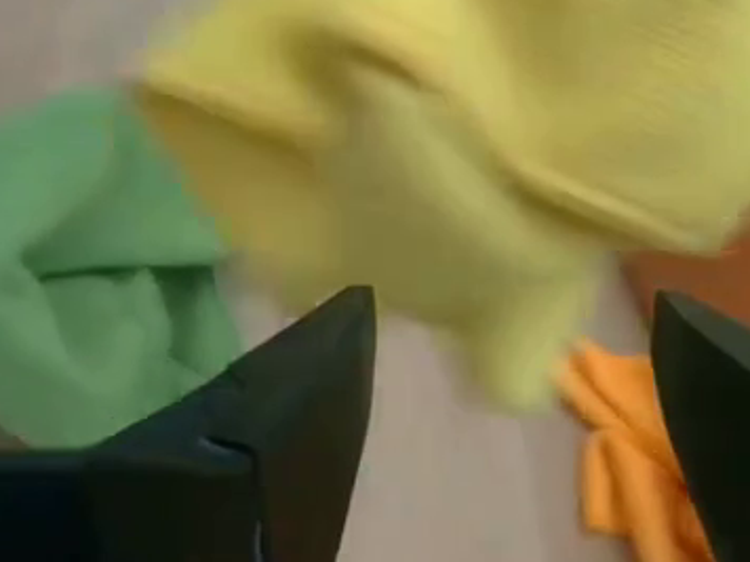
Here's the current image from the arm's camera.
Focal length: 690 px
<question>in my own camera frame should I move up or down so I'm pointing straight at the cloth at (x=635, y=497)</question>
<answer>Down.</answer>
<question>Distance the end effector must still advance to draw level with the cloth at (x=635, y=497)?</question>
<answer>0.202 m.</answer>
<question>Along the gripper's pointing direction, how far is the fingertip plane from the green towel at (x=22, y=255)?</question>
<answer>0.127 m.</answer>
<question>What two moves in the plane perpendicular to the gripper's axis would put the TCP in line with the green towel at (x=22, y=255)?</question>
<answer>Left 0.168 m, down 0.052 m.</answer>
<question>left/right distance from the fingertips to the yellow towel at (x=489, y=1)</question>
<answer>Left 0.004 m.</answer>
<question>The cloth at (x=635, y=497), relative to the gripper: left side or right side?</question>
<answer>Right.</answer>
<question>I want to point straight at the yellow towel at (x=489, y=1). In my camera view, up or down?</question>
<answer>Up.</answer>
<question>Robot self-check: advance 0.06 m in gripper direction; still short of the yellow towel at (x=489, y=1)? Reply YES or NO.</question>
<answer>NO.</answer>
